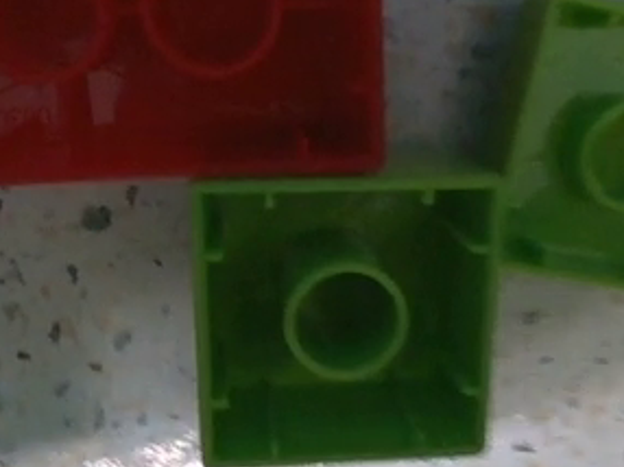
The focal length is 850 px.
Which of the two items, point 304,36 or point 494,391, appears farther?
point 494,391

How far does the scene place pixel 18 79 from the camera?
0.080 metres

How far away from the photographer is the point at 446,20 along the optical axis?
104mm

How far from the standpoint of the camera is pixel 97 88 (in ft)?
0.270

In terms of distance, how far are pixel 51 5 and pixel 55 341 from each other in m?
0.046

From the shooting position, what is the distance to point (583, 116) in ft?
0.321

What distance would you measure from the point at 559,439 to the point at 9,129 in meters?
0.085

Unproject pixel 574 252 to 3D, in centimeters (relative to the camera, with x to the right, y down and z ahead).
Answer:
(3.2, 0.2, 10.3)

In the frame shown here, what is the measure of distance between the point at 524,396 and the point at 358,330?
0.116ft

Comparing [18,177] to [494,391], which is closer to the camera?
[18,177]

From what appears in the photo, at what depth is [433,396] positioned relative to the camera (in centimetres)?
9.7

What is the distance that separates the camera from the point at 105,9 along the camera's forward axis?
3.11 inches

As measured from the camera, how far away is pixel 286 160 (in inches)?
3.30

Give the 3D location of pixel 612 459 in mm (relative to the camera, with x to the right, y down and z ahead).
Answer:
(44, 33, 122)

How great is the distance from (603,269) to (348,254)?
3.3 cm

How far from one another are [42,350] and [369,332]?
0.145 feet

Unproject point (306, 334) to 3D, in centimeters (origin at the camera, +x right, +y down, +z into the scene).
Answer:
(-0.1, 1.1, 9.4)

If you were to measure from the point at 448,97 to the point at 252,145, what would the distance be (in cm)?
3.3

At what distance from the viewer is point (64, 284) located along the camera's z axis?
108mm

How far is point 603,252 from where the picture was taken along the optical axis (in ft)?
0.339
